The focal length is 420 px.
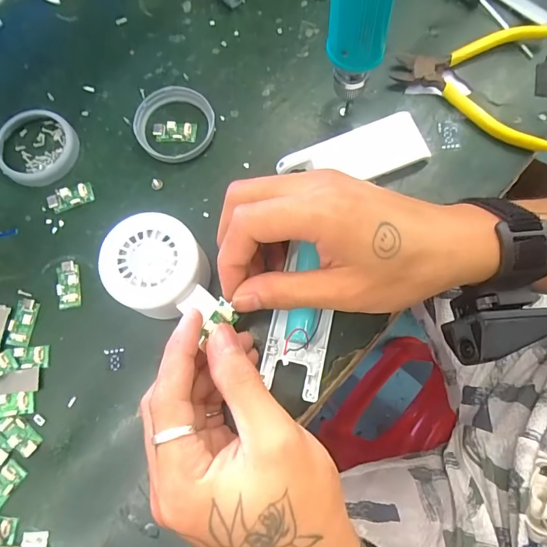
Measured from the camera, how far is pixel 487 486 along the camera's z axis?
1.302 ft

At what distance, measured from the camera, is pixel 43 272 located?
0.964ft

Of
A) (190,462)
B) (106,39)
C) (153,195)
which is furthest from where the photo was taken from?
(106,39)

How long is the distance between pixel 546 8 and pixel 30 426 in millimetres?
491

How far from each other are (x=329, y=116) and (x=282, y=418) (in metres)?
0.226

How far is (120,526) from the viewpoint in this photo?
253 millimetres

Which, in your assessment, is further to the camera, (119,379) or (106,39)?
(106,39)

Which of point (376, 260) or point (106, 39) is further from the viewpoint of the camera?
point (106, 39)

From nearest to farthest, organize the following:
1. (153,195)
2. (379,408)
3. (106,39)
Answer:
(153,195)
(106,39)
(379,408)

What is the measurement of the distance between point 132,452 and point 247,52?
305 millimetres

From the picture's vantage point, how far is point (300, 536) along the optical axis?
194 millimetres

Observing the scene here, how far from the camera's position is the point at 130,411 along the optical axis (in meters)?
0.267

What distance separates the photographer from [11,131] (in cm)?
31.8

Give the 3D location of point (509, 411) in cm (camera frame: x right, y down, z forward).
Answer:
(23.3, 13.6, 42.0)

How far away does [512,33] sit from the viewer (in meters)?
0.325

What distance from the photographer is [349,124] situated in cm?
32.1

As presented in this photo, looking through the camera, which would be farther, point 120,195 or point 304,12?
point 304,12

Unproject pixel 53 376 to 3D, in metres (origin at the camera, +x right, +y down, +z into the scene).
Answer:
(-0.146, 0.068, 0.277)

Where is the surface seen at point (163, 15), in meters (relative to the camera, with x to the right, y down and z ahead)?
(-0.090, -0.212, 0.346)

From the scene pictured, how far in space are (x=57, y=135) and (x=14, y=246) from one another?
0.091 metres

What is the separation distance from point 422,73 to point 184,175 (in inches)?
7.61

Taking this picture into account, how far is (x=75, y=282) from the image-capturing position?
11.40 inches

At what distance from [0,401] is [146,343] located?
9.7cm
